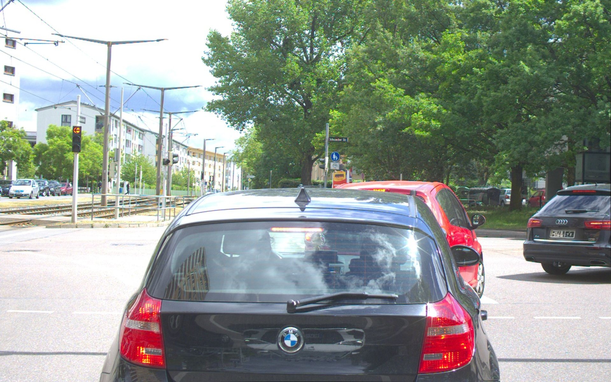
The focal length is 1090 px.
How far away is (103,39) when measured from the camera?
63.1 meters

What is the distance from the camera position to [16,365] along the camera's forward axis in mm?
8455

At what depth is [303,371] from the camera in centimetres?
411

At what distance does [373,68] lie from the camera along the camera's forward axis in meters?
53.2

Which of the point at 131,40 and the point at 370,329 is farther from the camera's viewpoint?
the point at 131,40

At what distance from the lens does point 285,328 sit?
13.2 feet

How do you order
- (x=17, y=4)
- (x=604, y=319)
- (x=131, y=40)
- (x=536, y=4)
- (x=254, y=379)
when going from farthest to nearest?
(x=131, y=40) → (x=536, y=4) → (x=17, y=4) → (x=604, y=319) → (x=254, y=379)

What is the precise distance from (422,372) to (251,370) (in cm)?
65

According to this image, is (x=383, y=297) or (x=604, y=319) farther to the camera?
(x=604, y=319)

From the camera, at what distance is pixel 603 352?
9.61 m

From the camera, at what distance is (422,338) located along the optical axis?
414 centimetres

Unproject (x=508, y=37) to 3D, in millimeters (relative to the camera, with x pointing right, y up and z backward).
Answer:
(8478, 6138, -45047)

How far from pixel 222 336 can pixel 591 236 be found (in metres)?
12.5

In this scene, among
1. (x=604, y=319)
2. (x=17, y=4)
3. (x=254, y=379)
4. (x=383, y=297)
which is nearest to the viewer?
(x=254, y=379)

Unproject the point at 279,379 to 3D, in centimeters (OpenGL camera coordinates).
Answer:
(-9, -72, -409)

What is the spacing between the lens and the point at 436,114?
4413 cm

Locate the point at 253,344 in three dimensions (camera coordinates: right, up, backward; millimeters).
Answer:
(-188, -585, -4074)

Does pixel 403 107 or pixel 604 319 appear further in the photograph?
pixel 403 107

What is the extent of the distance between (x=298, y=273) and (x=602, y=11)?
32.5 meters

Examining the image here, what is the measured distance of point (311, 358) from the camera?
4070 millimetres

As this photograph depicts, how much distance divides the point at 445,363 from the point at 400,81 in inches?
1890

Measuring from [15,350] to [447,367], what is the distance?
232 inches

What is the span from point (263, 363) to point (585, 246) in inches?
494
